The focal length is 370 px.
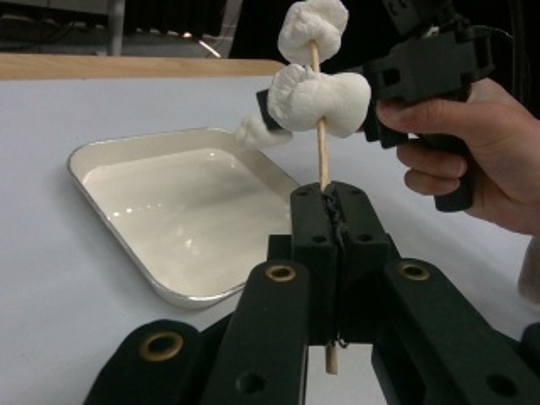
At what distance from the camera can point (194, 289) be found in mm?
216

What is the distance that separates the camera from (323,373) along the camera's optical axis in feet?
0.66

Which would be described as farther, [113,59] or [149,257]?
[113,59]

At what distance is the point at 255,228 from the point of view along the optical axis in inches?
10.77

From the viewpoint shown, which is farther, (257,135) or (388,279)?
(257,135)

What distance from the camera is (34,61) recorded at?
1.307ft

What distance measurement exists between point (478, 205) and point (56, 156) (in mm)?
299

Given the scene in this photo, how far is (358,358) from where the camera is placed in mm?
216

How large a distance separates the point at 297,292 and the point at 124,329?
0.494 ft

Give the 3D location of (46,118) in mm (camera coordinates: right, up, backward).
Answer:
(-177, 66, -299)

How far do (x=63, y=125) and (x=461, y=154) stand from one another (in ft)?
0.98

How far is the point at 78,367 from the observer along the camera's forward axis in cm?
16.8

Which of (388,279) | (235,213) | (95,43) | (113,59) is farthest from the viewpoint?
(95,43)

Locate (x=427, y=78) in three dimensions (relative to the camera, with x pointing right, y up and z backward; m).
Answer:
(0.084, 0.066, -0.190)

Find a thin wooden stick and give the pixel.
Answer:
(321, 159)

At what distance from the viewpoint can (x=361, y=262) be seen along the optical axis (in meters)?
0.08

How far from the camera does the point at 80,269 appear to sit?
20.6 cm

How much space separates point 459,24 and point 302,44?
122 mm
